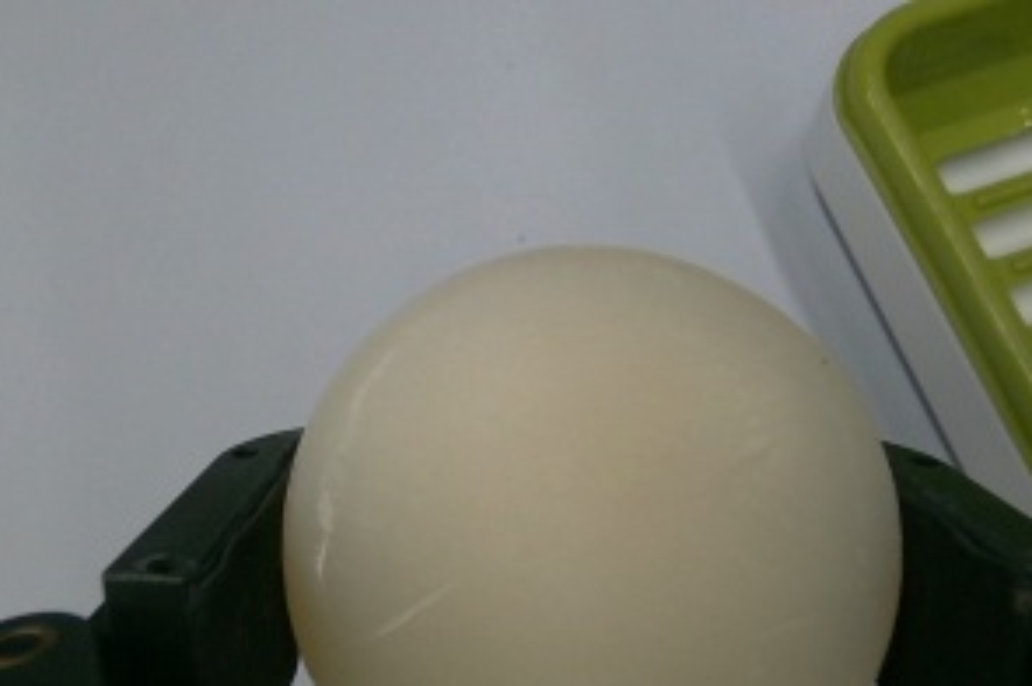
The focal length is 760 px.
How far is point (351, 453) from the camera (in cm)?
7.6
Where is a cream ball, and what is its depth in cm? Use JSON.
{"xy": [592, 509], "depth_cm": 7.3}
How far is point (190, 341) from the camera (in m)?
0.187
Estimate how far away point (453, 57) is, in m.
0.206
